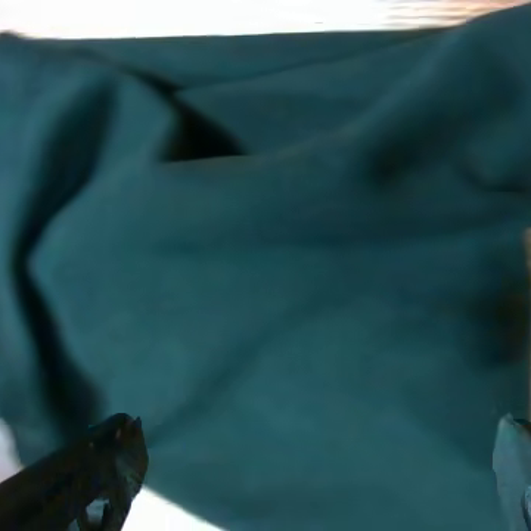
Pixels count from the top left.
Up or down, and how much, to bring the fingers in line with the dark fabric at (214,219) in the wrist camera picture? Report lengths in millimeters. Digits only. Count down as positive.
-16
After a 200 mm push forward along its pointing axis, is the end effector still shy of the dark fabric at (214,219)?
no
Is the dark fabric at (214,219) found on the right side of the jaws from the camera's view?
no
